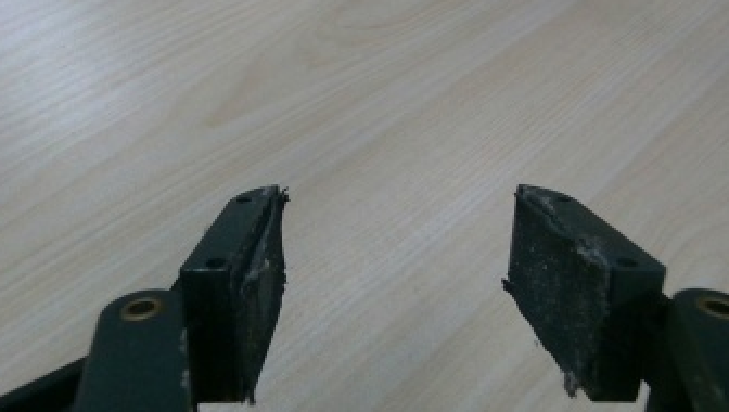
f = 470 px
Tell me the distance from the camera to the spot at <131, 53>. Answer in inches.
8.3 inches.
Tell me the distance from the camera to the spot at <658, 226>. Answer in inches.
6.7 inches.
Tell me the distance from the camera to the spot at <630, 66>. Answer in inches.
8.5 inches.
Tell me the distance from the camera to the spot at <343, 27>. Answer in inches.
8.9 inches.
Tell me the distance from the camera to the spot at <144, 239>. Answer in inches.
6.3 inches.
